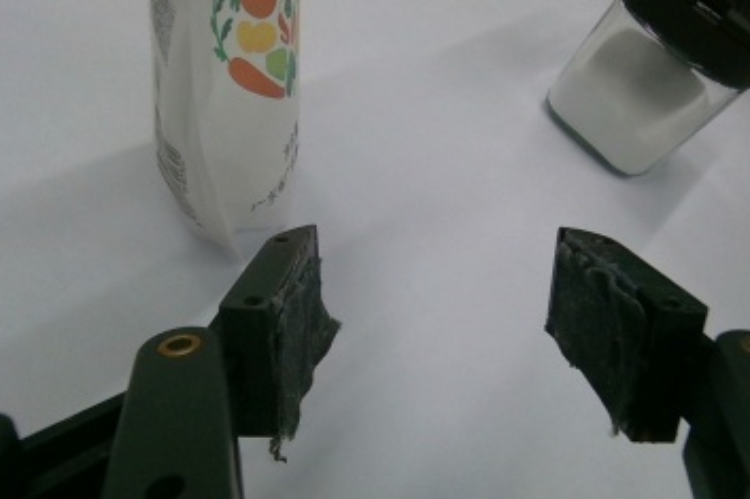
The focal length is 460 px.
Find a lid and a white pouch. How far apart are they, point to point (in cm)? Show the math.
Lid: pixel (736, 37), depth ≈ 18.4 cm
White pouch: pixel (224, 39), depth ≈ 11.2 cm
Offset across the image ≈ 18.3 cm
Depth offset = 18.4 - 11.2 = 7.2 cm
Distance = √(offset across the image² + depth offset²) = √(18.3² + 7.2²) = 19.7 cm
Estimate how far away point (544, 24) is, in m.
0.31
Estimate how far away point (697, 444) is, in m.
0.07
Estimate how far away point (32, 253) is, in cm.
14.3
